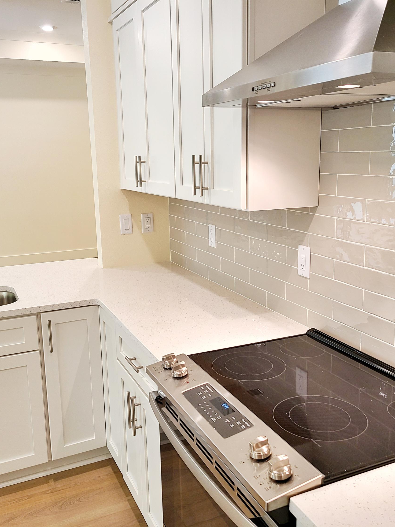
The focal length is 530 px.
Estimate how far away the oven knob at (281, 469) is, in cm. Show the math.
Edge pixels: (280, 454), (280, 481)
Physical span ≈ 5.5 cm
Span in the image = 481 − 454 = 27 px
Depth = focal length × physical span / span in the image = 530 × 5.5 / 27 = 108.0 cm
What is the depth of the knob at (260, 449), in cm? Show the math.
Edge pixels: (260, 436), (260, 460)
Physical span ≈ 5.4 cm
Span in the image = 460 − 436 = 24 px
Depth = focal length × physical span / span in the image = 530 × 5.4 / 24 = 119.2 cm
